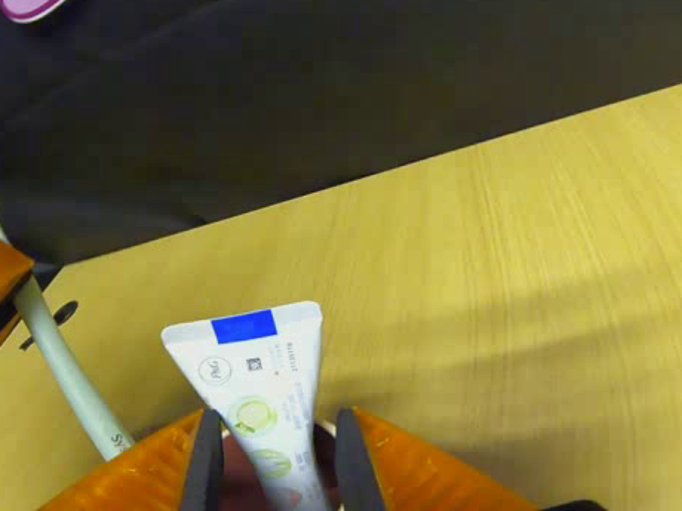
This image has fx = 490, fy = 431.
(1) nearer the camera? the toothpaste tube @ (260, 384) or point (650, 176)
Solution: toothpaste tube @ (260, 384)
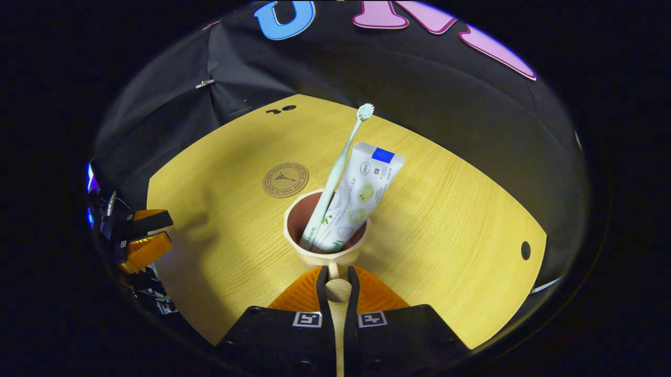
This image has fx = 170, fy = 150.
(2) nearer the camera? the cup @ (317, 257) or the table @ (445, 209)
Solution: cup
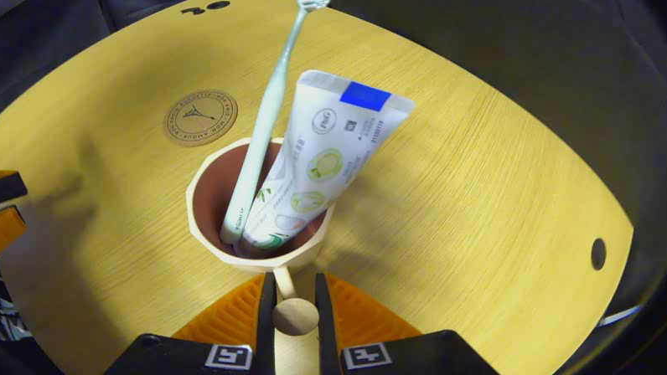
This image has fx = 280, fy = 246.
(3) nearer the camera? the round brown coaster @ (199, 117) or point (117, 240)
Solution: point (117, 240)
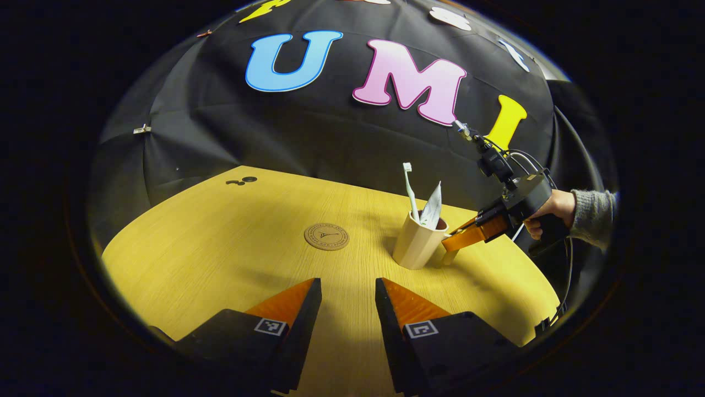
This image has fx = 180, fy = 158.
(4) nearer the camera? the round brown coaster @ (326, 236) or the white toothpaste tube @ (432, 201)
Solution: white toothpaste tube
